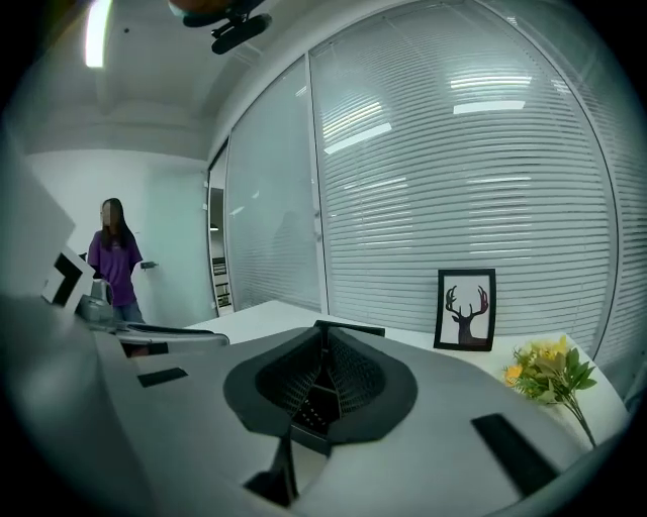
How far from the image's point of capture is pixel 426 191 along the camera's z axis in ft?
1.250

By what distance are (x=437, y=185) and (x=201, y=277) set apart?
8.522 ft

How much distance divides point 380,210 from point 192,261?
2380 mm

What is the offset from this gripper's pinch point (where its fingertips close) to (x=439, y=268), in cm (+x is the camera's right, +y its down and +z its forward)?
(33.5, -1.6, 27.4)

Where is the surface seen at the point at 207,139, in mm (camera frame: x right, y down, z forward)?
(-1839, -1810, 1689)

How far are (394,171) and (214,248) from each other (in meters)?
2.393

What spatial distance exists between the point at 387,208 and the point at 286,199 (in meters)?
0.488

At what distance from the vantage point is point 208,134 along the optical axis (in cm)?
167.9

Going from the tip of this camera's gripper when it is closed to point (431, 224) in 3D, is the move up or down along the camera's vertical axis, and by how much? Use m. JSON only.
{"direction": "up", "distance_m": 0.141}

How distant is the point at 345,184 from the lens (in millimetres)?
533

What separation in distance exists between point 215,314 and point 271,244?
2.021 m

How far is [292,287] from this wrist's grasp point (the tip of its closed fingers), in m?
0.672

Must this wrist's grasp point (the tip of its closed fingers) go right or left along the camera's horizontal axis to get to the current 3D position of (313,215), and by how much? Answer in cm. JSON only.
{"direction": "left", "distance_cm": 4.0}

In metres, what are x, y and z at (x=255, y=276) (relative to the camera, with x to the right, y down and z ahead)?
(-0.478, 0.143, 0.984)

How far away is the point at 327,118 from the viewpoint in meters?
0.541

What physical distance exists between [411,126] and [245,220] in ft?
3.539

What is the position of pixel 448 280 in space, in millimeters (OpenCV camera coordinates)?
(328, 67, 341)

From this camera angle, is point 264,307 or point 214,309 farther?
point 214,309

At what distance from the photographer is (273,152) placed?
76.4 cm

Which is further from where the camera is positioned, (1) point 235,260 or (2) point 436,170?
(1) point 235,260

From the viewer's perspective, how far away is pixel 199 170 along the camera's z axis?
1.696 metres

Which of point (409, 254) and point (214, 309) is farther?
point (214, 309)

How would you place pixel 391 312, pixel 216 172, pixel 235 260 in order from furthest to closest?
pixel 216 172 > pixel 235 260 > pixel 391 312

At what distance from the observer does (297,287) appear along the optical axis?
2.389 feet

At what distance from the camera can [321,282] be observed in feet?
2.030

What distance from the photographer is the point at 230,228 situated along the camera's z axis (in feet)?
3.887

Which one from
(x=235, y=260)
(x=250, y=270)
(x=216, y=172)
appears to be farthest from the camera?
(x=216, y=172)
